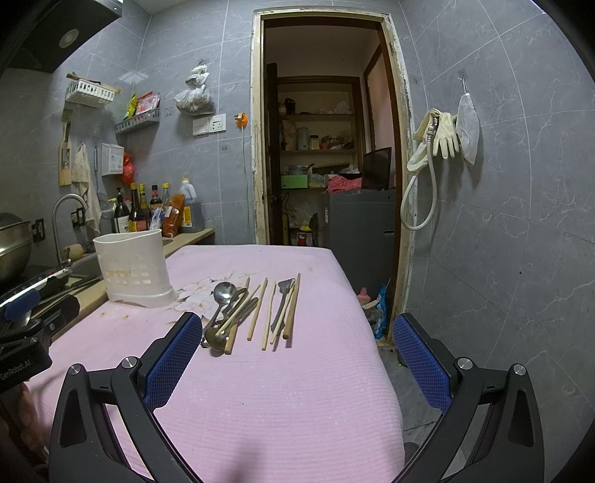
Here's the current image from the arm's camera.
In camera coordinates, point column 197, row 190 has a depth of 1000mm.
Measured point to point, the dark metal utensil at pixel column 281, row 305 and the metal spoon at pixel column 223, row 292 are 108mm apart.
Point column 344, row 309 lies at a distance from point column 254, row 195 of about 796mm.
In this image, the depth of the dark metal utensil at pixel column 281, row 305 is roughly 347mm.
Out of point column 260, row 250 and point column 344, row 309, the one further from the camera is point column 260, row 250.
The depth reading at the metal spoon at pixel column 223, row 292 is 380mm.
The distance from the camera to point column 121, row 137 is 872mm.
